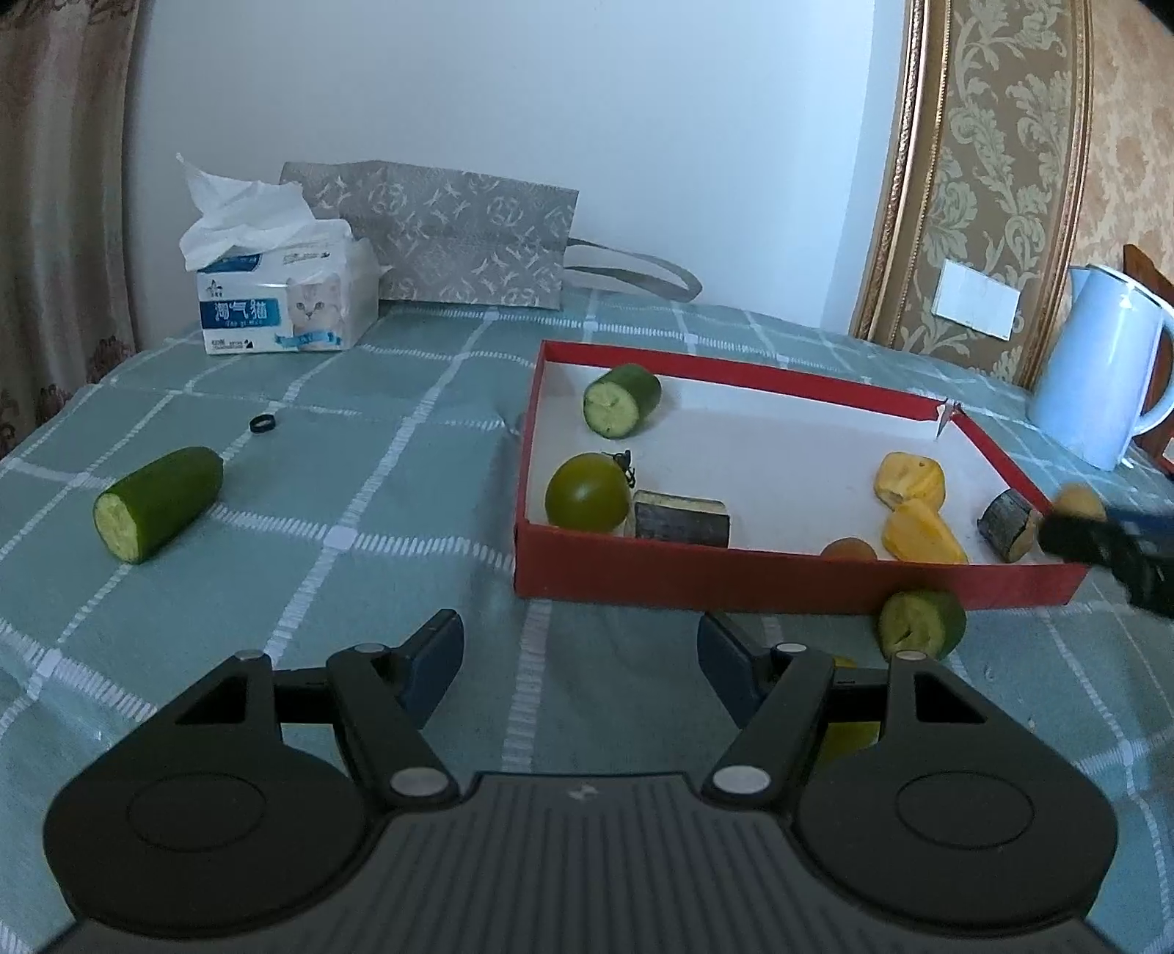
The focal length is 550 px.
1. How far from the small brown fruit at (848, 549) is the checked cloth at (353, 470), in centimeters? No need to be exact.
My estimate is 23 centimeters.
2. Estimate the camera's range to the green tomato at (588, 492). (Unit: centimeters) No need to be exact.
21 centimeters from the camera.
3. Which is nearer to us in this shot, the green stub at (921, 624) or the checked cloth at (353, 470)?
The green stub is in front.
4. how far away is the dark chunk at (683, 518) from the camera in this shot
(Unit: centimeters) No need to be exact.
Estimated at 19 centimeters.
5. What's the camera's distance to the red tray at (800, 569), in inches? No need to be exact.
Maybe 7 inches.
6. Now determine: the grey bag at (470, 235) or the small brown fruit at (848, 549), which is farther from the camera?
The grey bag is further.
